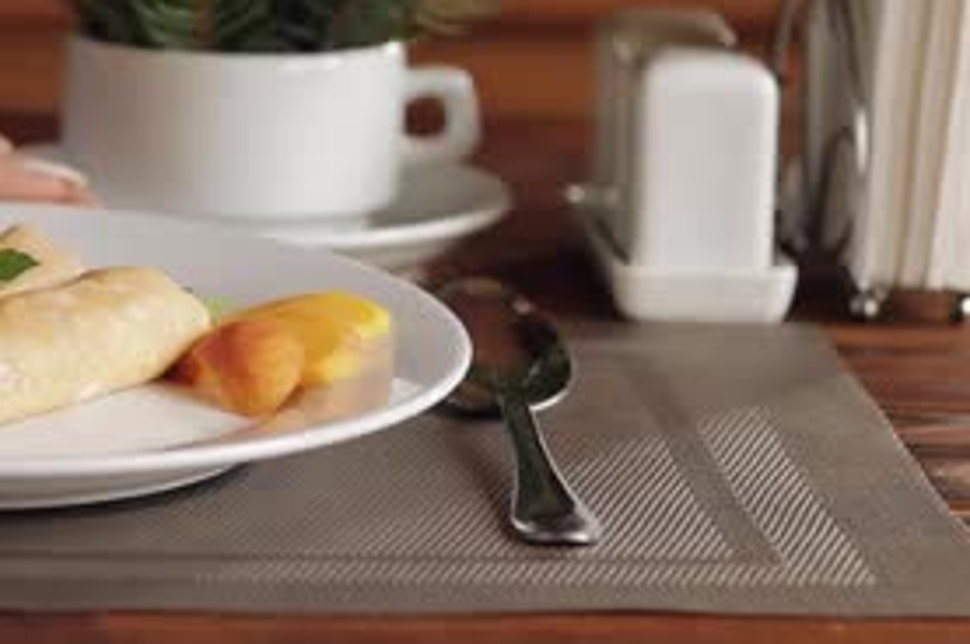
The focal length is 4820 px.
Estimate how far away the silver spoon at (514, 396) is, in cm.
122.3
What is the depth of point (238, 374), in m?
1.163
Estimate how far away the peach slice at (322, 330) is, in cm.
118.2
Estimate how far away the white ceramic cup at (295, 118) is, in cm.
135.8
